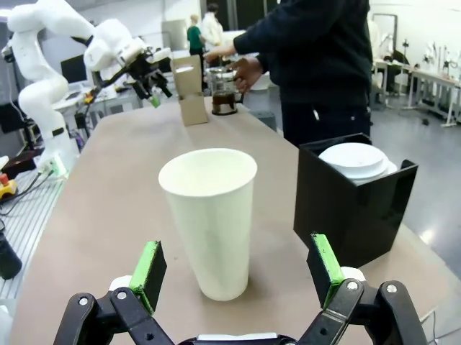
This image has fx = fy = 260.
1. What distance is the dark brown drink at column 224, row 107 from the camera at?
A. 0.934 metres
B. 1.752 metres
A
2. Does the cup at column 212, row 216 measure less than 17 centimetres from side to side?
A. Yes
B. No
A
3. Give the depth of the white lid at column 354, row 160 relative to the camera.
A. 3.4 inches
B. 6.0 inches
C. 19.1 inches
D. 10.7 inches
D
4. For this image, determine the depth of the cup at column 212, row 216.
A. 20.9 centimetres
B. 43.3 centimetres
A
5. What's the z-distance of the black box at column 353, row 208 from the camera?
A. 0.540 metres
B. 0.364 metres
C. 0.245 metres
C
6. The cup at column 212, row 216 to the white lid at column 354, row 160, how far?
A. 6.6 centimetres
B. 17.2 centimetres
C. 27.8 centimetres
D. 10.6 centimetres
B
